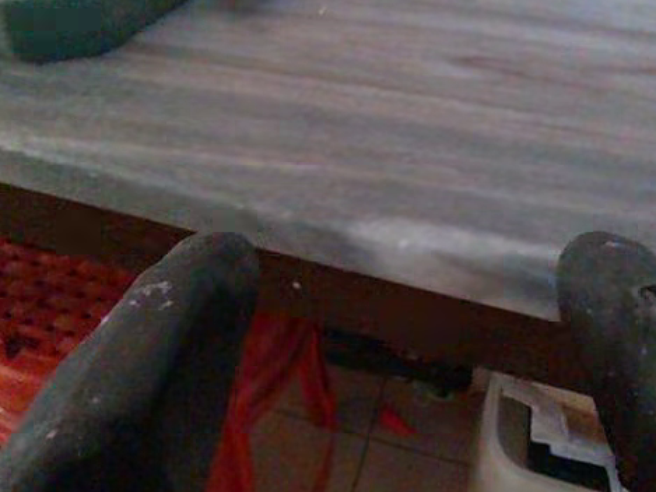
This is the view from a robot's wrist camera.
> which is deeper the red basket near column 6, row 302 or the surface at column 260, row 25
red basket near column 6, row 302
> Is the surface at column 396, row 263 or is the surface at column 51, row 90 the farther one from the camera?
surface at column 51, row 90
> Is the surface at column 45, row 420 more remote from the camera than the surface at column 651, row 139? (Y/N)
N
